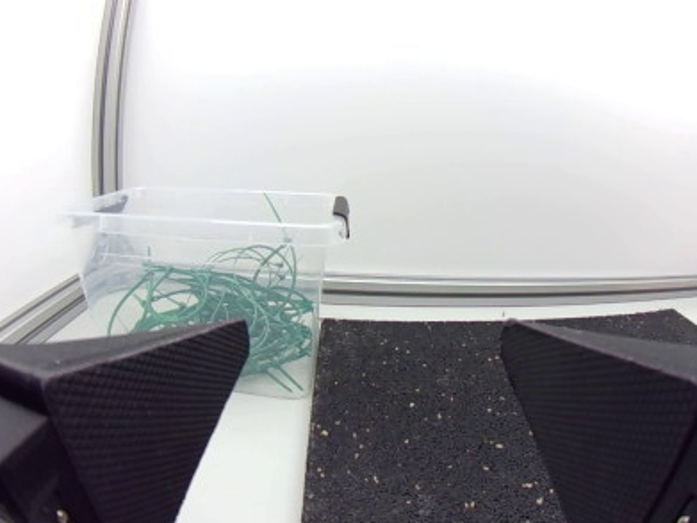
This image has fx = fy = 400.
In terms of distance from the camera, by what margin does the point at (464, 334) exceed the point at (337, 448) in mm? 198 mm.
whats closer to the camera the point at (328, 207) or the point at (471, 473) The point at (471, 473).
Identify whichever of the point at (248, 236) and the point at (50, 113) lies farther from the camera. The point at (50, 113).
How far is the point at (674, 116) from me, looking through this camera in mm? 565 mm.
